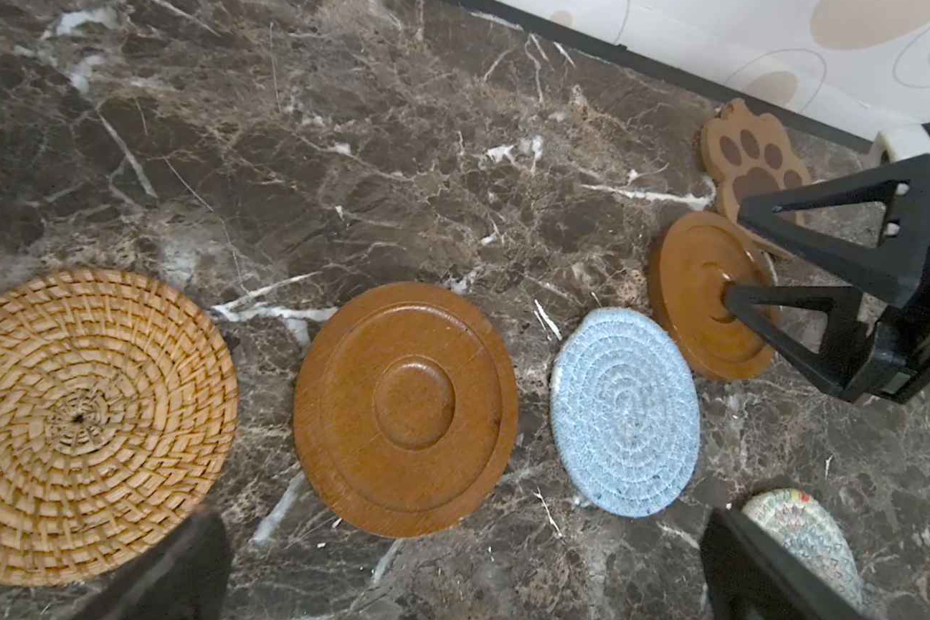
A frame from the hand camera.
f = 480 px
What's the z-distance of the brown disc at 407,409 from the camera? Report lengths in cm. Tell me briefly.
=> The depth of the brown disc at 407,409 is 23.1 centimetres.
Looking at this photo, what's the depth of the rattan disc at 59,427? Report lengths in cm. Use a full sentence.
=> From the viewpoint of this photo, the rattan disc at 59,427 is 18.1 centimetres away.
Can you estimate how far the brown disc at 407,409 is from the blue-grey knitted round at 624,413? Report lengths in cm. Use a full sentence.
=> The estimated distance from the brown disc at 407,409 to the blue-grey knitted round at 624,413 is 12.9 centimetres.
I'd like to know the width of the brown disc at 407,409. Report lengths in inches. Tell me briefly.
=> The brown disc at 407,409 measures 4.3 inches across.
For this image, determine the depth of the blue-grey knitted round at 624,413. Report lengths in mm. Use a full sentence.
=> In this image, the depth of the blue-grey knitted round at 624,413 is roughly 278 millimetres.
